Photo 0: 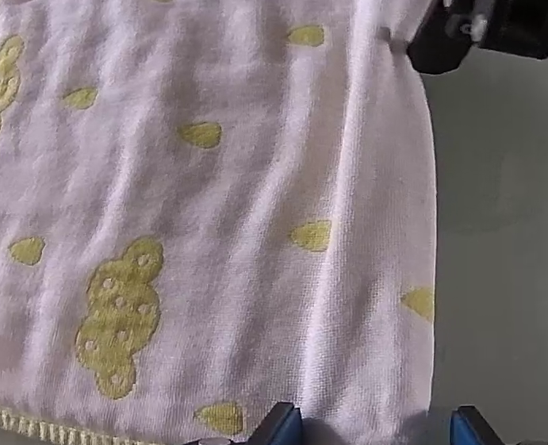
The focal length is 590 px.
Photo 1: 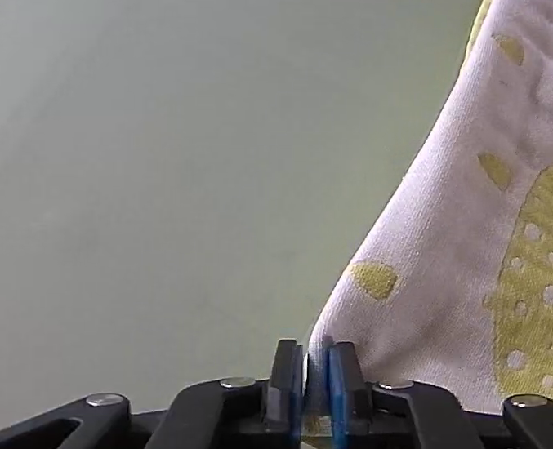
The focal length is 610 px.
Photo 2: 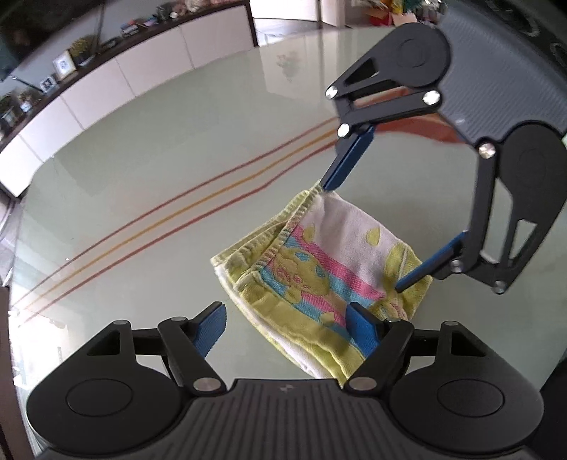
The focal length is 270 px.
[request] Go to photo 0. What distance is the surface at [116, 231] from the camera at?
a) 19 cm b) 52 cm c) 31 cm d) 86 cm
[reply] a) 19 cm
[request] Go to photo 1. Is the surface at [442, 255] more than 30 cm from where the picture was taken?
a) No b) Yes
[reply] a) No
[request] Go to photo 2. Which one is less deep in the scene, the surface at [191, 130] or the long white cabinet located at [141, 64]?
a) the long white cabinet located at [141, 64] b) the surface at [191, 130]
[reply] b) the surface at [191, 130]
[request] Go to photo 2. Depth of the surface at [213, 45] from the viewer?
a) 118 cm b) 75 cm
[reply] a) 118 cm
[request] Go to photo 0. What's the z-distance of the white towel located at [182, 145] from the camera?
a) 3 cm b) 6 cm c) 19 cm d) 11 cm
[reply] c) 19 cm
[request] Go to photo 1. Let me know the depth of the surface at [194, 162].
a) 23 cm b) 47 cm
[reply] a) 23 cm
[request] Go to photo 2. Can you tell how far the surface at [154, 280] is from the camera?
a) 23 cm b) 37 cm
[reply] a) 23 cm
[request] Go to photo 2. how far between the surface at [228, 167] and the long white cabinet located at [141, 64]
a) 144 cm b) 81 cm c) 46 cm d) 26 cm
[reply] a) 144 cm
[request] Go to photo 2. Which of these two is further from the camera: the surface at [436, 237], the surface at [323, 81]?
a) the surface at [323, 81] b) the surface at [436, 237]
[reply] a) the surface at [323, 81]
